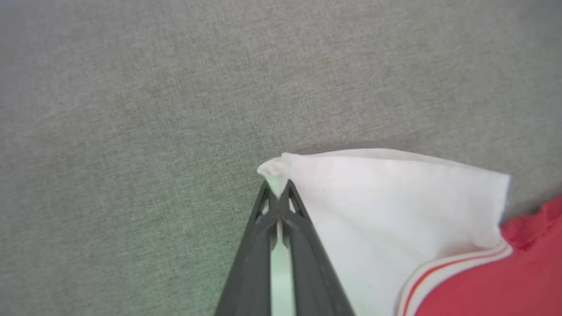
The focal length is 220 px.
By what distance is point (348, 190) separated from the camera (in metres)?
0.119

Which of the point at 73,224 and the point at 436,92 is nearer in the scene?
the point at 73,224

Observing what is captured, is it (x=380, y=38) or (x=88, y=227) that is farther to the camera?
(x=380, y=38)

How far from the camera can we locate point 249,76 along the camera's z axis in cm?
12.1

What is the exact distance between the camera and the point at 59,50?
112mm

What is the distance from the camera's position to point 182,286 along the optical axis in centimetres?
11.5

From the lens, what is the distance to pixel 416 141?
5.12 inches

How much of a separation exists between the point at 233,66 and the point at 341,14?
7.4 cm

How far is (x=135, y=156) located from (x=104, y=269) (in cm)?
6.3

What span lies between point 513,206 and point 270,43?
0.641ft

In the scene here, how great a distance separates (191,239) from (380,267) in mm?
107

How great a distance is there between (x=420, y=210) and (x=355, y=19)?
121mm

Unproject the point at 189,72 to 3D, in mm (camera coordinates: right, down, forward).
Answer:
(-51, -53, 118)

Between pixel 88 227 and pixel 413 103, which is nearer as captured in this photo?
pixel 88 227

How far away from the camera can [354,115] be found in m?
0.126

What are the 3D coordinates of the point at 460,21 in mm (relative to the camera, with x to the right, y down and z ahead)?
(121, -99, 137)

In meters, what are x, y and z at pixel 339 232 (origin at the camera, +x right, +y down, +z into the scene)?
(0.032, 0.036, 0.120)

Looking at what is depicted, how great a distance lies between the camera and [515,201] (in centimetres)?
14.1

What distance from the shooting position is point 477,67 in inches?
5.38

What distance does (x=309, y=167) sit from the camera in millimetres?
118

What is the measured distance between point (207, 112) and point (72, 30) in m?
0.091
